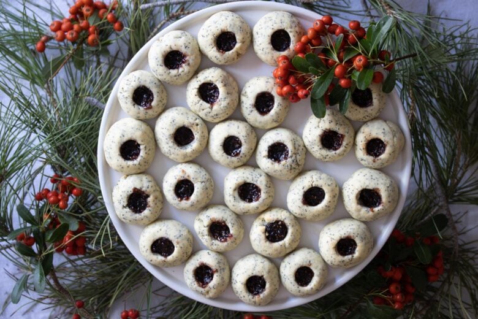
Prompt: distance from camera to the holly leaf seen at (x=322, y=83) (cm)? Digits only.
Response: 64.0

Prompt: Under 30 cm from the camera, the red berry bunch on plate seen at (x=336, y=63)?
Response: no

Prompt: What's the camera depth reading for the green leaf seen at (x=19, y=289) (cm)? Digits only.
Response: 68.8

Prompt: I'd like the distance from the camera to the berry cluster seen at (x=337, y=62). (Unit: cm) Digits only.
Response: 64.5

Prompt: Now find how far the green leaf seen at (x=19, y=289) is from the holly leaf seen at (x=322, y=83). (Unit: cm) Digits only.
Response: 30.5

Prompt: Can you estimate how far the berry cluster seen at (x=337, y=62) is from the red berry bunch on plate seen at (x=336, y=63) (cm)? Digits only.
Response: 0.2

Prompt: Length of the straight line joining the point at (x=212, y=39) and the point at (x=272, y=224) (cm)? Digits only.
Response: 16.0

